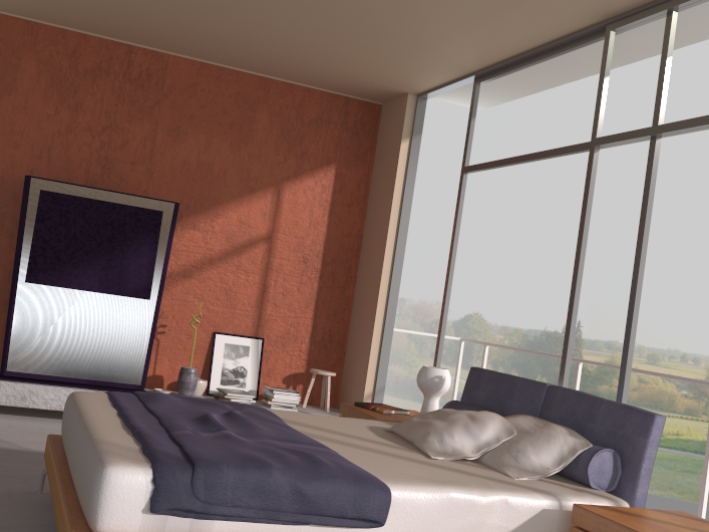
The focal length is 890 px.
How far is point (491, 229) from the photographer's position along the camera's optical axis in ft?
80.7

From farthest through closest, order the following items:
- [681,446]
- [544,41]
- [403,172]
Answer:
[681,446] → [403,172] → [544,41]

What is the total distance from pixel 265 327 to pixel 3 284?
7.33ft

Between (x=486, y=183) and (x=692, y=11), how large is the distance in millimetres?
19771

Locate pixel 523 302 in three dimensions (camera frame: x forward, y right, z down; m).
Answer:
(24.16, 4.59, 0.99)

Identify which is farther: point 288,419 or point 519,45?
point 519,45

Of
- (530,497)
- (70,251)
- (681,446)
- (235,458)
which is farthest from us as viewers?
(681,446)

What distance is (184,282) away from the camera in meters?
7.73

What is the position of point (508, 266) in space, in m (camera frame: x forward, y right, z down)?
(24.37, 4.22, 0.01)

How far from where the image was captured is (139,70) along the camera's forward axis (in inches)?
298

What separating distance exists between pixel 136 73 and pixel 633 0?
427 centimetres

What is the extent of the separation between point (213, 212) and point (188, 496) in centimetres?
498

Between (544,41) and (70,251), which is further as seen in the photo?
(70,251)

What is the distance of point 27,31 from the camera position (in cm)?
725

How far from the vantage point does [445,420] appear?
14.6 feet

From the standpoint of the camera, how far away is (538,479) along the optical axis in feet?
12.8

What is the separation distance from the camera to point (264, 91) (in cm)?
798

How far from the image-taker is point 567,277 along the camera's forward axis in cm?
2388

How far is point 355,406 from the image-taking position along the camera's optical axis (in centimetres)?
591

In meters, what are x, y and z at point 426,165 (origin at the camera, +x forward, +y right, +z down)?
(25.35, 2.06, -2.87)

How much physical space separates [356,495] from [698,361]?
21345 mm

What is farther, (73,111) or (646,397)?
(646,397)

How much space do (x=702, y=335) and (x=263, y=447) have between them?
69.9 ft
